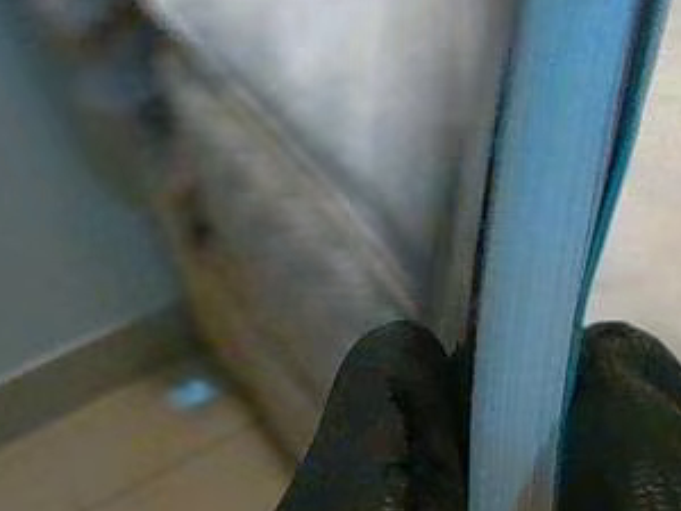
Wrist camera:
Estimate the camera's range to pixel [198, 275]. approx. 41.7 in
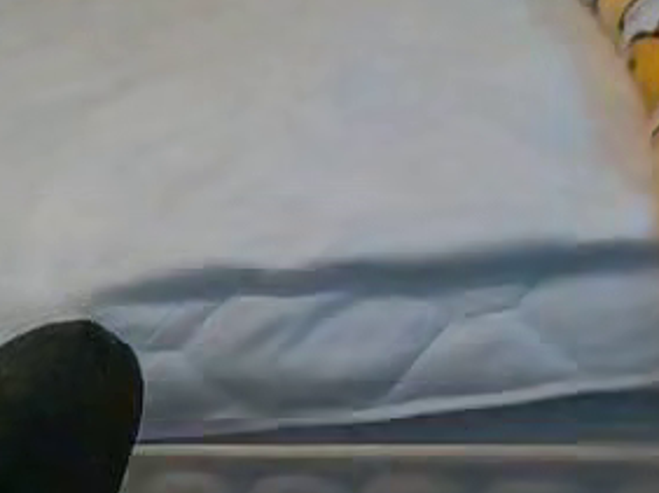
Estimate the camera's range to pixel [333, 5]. approx. 33.9 in
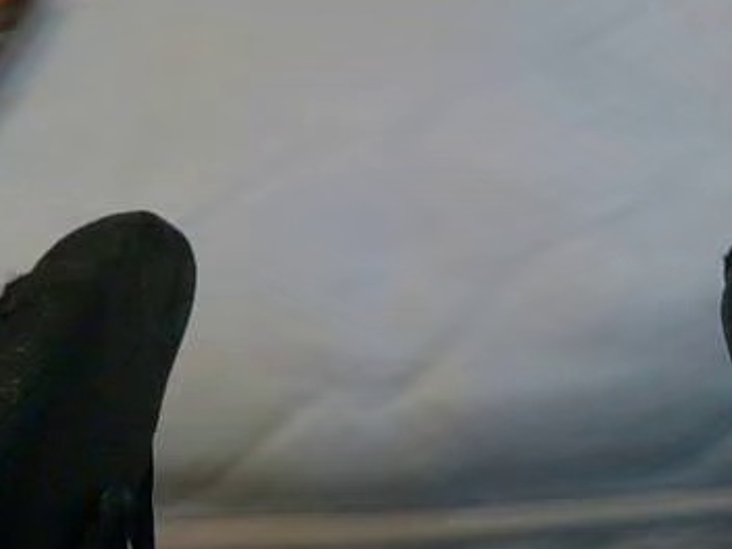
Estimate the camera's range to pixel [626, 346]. approx. 13.0 in
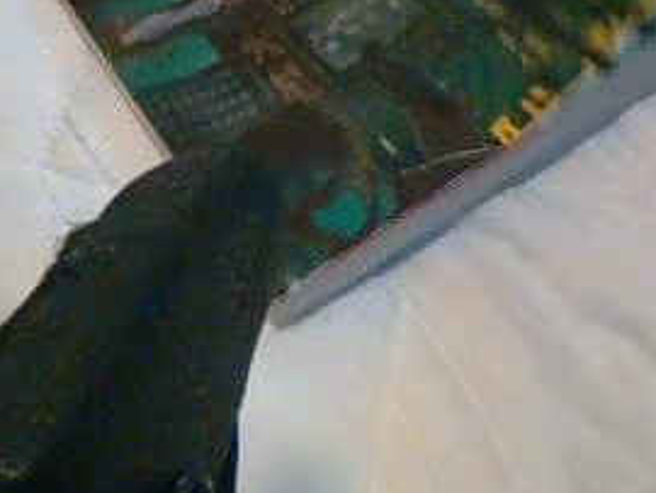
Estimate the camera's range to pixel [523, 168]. approx. 10.0 in
